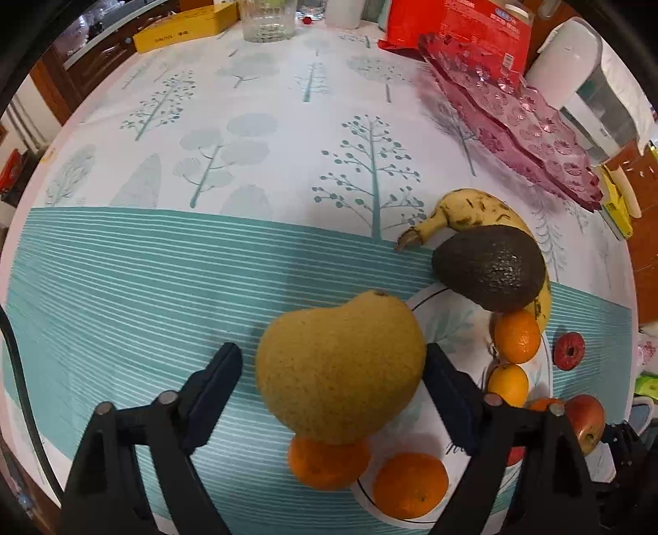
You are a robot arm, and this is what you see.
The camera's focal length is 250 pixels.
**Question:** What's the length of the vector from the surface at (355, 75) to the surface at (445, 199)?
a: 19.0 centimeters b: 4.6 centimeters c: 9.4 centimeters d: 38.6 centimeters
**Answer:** a

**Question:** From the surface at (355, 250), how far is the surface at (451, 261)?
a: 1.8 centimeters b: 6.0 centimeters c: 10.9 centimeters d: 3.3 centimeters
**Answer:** b

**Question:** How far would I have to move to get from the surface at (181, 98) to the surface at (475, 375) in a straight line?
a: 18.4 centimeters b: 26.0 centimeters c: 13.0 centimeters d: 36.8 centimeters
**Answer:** d

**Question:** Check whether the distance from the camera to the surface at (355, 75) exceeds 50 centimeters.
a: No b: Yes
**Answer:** a

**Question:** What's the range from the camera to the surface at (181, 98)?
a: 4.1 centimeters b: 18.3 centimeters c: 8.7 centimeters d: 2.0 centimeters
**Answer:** b

